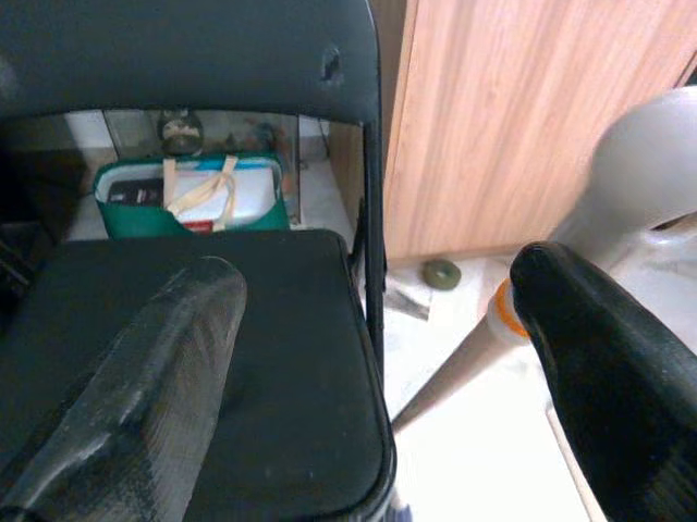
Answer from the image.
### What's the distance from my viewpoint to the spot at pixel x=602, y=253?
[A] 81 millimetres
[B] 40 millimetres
[A] 81 millimetres

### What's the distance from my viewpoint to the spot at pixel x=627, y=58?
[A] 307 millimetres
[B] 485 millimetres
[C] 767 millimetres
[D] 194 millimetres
[C] 767 millimetres

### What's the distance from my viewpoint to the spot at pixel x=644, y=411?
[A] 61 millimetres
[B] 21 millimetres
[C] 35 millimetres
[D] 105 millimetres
[A] 61 millimetres

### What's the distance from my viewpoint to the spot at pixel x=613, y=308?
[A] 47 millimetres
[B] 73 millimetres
[B] 73 millimetres

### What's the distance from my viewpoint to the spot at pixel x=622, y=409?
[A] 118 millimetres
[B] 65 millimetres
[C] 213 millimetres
[B] 65 millimetres

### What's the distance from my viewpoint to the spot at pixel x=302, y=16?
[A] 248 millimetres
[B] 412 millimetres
[B] 412 millimetres

